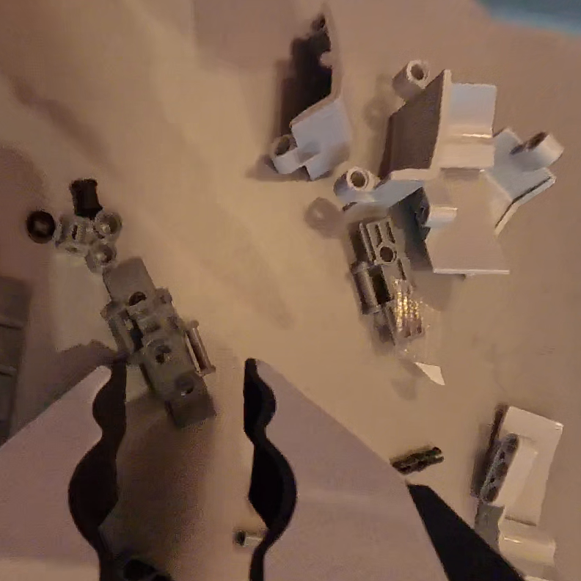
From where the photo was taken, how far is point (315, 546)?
3.10 inches

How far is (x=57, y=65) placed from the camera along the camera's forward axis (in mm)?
167

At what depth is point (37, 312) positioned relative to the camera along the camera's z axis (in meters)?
0.148

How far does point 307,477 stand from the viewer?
0.306ft

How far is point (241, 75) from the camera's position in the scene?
0.632 ft

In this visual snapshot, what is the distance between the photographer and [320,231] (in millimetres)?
192

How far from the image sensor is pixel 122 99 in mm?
173

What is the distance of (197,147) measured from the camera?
180 millimetres

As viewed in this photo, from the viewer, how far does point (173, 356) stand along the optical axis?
5.90 inches

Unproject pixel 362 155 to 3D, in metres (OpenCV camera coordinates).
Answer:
(0.020, -0.039, 0.206)
